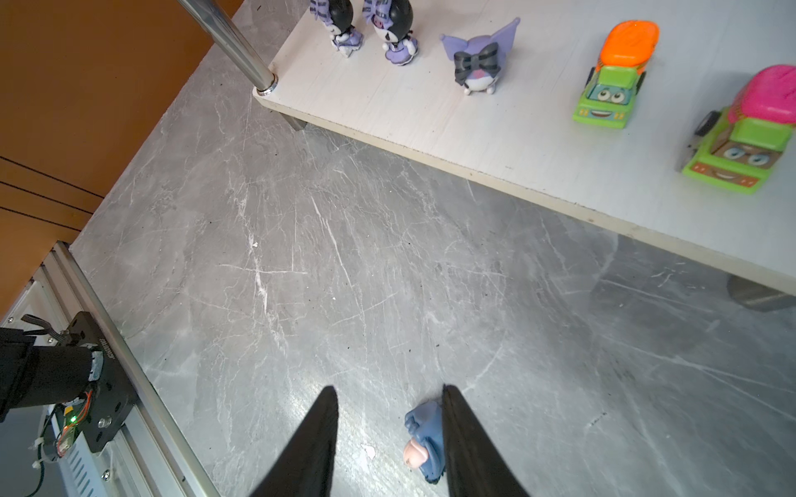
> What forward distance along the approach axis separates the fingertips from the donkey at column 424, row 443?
The donkey at column 424, row 443: 5.5 centimetres.
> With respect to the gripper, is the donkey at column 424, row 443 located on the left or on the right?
For the donkey at column 424, row 443, it's right.
